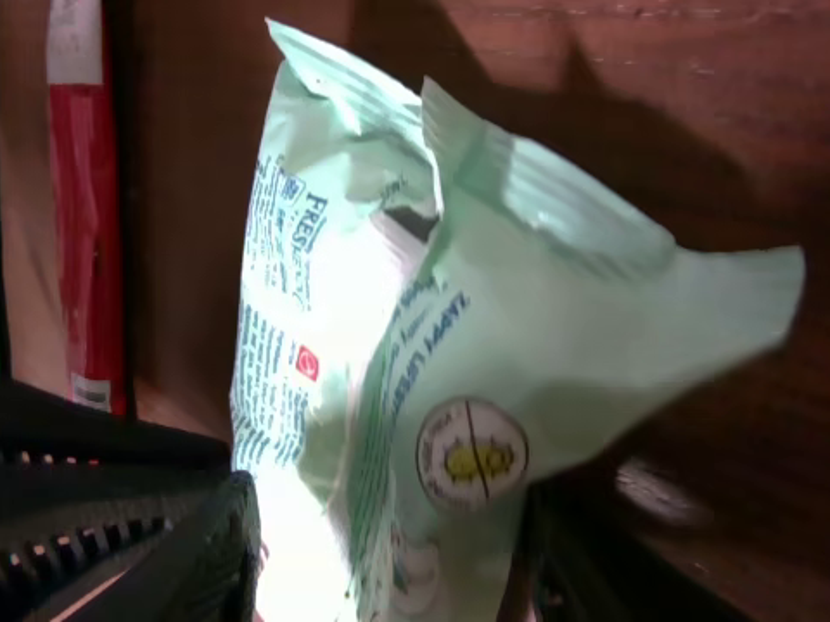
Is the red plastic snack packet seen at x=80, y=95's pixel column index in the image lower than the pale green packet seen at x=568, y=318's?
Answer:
yes
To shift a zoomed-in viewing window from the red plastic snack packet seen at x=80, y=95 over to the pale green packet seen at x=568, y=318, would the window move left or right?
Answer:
right
